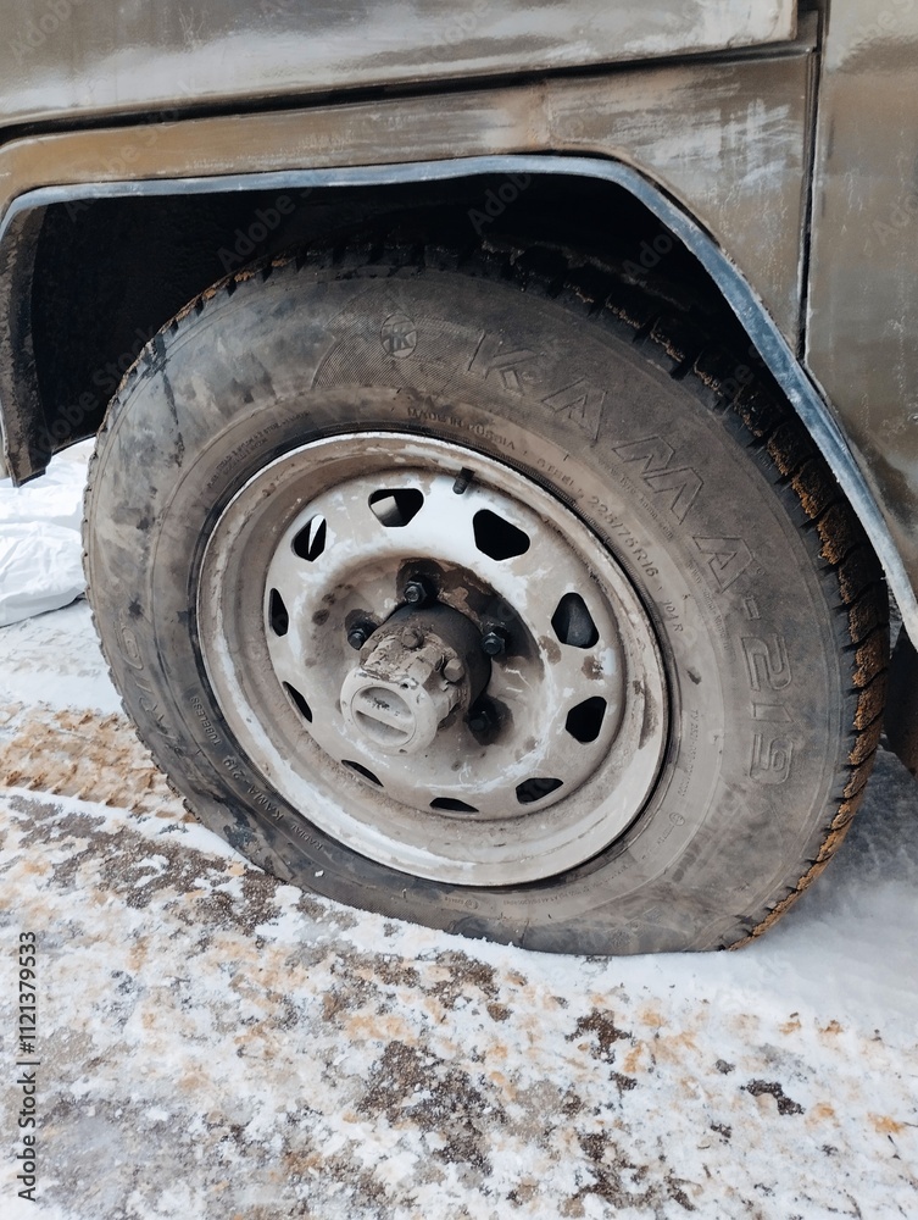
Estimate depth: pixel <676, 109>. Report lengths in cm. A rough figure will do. About 79 cm
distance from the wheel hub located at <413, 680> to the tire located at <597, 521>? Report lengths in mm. About 217 mm
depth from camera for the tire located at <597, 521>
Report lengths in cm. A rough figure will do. About 98 cm
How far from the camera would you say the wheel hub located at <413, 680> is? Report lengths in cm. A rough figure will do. About 107 cm
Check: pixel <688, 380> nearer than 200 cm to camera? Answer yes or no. Yes
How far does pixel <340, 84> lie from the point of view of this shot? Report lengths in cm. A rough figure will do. About 85 cm
